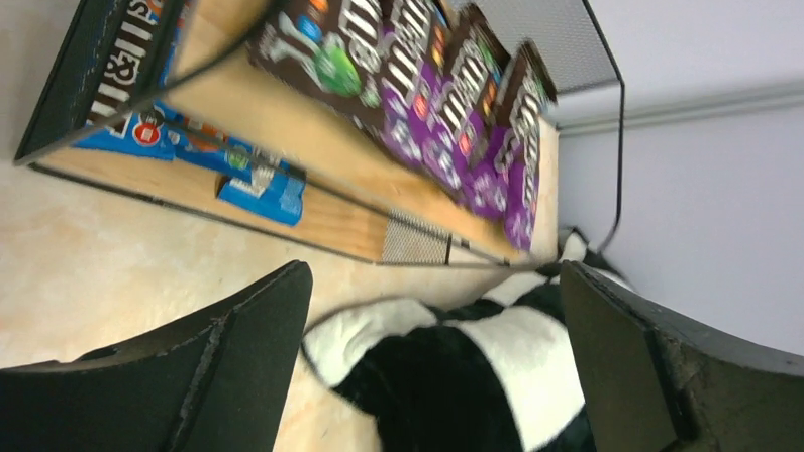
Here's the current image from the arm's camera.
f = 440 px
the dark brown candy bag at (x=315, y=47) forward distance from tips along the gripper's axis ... 7.4 cm.
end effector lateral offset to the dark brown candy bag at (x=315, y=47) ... Left 4.6 cm.
